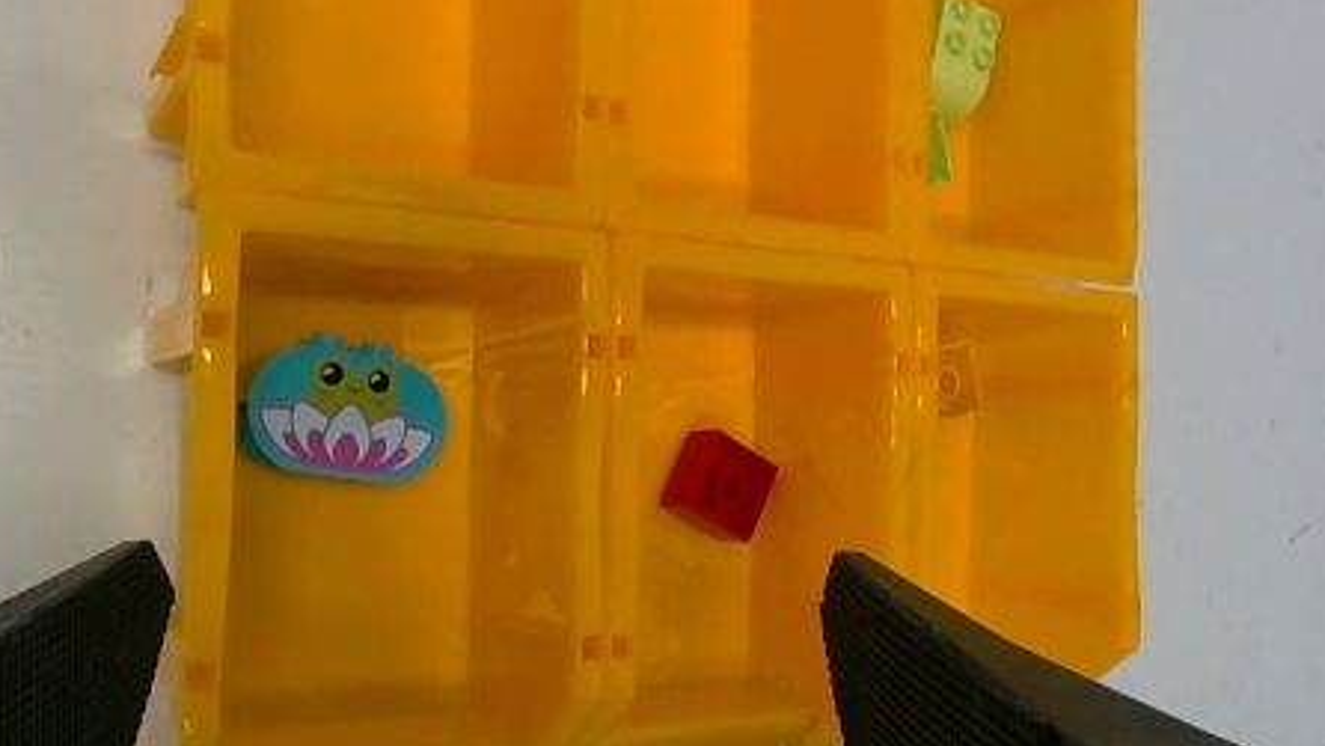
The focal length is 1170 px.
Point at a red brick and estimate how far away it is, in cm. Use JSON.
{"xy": [720, 482], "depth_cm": 42.3}
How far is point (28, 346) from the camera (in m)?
0.343
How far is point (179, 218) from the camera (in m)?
0.363
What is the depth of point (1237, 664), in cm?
59.8
